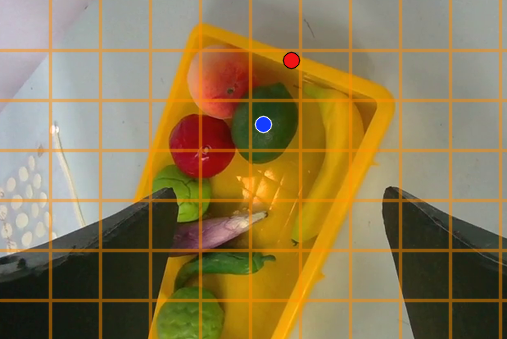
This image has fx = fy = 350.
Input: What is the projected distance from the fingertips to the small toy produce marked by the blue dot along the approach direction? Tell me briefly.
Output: Looks like 15.4 cm.
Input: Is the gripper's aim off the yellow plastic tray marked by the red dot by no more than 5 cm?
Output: no
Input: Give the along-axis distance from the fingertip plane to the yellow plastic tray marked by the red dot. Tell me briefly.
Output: Looks like 18.6 cm.
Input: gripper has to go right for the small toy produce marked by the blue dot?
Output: no
